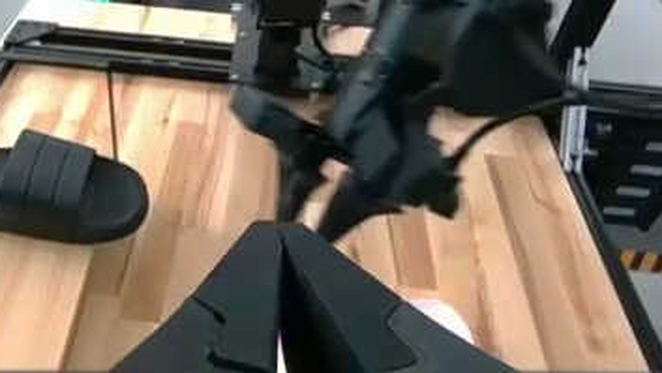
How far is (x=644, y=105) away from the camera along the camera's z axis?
90.4 centimetres

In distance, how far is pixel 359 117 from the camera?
405mm

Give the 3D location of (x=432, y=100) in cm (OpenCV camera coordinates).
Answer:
(6.0, -5.4, 38.5)

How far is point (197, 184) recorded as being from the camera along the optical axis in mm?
688

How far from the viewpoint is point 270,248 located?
0.304ft

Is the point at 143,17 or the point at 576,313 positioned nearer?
the point at 576,313

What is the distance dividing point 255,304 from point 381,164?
343 mm

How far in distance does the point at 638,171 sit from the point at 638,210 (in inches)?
3.20

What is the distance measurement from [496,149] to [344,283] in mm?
768

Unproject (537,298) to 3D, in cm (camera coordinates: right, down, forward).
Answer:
(20.2, 11.1, 65.8)

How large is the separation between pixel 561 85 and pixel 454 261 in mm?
348

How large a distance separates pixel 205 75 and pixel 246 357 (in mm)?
796

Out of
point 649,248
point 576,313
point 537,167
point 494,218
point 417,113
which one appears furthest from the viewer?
point 649,248

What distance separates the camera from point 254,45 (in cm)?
85.6

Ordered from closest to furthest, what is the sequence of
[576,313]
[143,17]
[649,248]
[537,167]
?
[576,313], [537,167], [143,17], [649,248]

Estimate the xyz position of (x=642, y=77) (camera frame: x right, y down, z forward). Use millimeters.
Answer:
(1240, -447, 2651)

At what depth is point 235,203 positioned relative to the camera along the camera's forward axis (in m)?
0.677

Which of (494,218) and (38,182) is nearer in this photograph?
(38,182)

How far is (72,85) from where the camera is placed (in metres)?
0.769

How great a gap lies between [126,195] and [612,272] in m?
0.513

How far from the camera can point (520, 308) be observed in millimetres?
644

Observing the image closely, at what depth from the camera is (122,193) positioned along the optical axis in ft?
1.826
